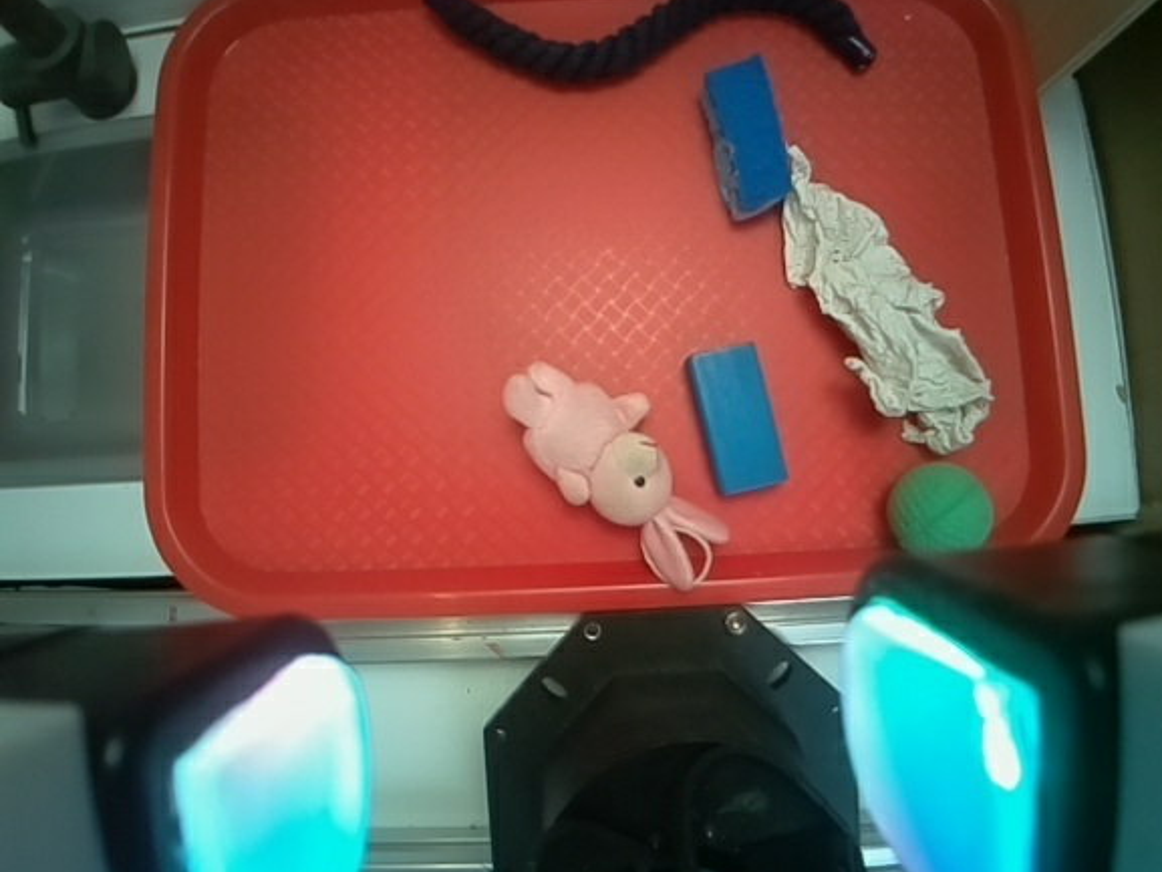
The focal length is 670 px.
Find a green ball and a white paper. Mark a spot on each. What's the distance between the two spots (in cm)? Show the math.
Green ball: pixel (939, 508), depth ≈ 26.9 cm
White paper: pixel (883, 313), depth ≈ 27.6 cm
Difference in the image plane ≈ 8.4 cm
Depth difference = 27.6 − 26.9 = 0.7 cm
Straight-line distance = √(difference in the image plane² + depth difference²) = √(8.4² + 0.7²) = 8.4 cm
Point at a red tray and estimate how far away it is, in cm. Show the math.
Position in the image: (365, 230)
Edge pixels: (148, 301), (1057, 253)
Apparent span = √((1057 − 148)² + (301 − 253)²) = 910 px
Real span ≈ 40.1 cm
Depth = focal length × real span ÷ apparent span = 670 × 40.1 ÷ 910 = 29.5 cm
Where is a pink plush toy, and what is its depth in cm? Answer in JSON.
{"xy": [597, 456], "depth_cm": 26.5}
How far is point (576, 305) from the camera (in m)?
0.291
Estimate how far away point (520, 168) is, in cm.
29.4
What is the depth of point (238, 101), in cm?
29.0
